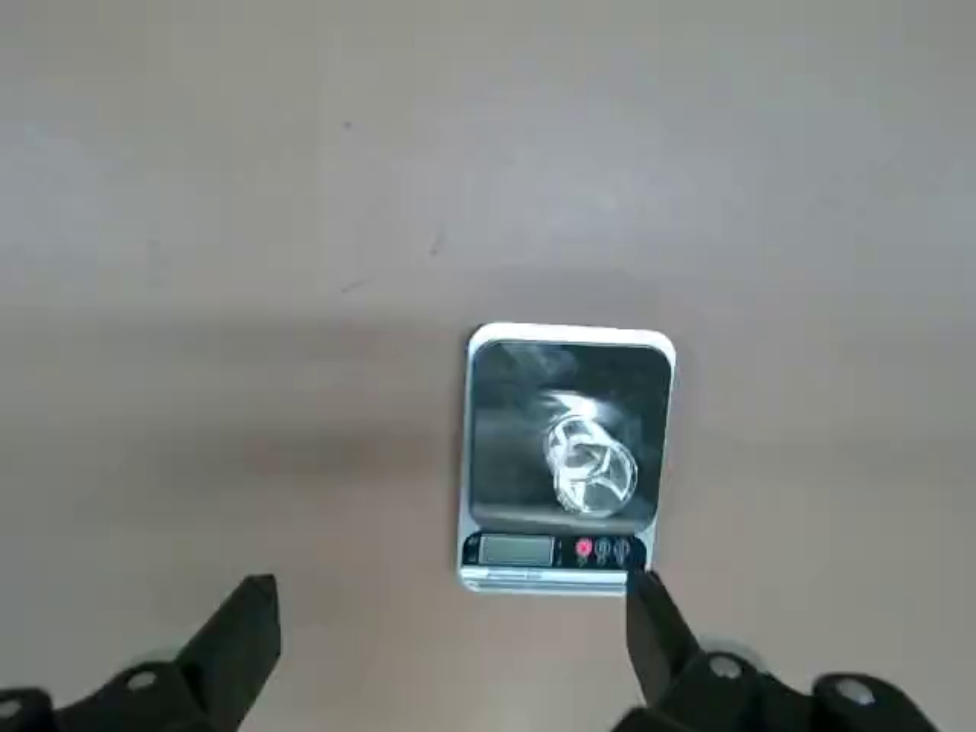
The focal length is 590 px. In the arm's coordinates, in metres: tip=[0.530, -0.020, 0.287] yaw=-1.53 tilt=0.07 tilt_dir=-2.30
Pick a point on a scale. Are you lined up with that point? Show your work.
Scale: at (568, 403)
Where the gripper would land: (459, 380)
Gap right in the image ≈ 0.075 m
Gap up in the image ≈ -0.011 m
Image right, in the arm's axes = (cos(yaw), sin(yaw)) = (cos(-1.53), sin(-1.53)) = (0.041, -0.999)
Image up, in the arm's axes = (-sin(yaw), cos(yaw)) = (0.999, 0.041)
Move = gap right · image right + gap up · image up = 0.075 · (0.041, -0.999) + (-0.011) · (0.999, 0.041) = (-0.008, -0.075) m
Target = tip + move = (0.530, -0.020) + (-0.008, -0.075) = (0.522, -0.095) m
Length of the move = √((-0.008)² + (-0.075)²) = 0.075 m
Lined up (within 0.02 m)? 0.075 ≥ 0.02, so no
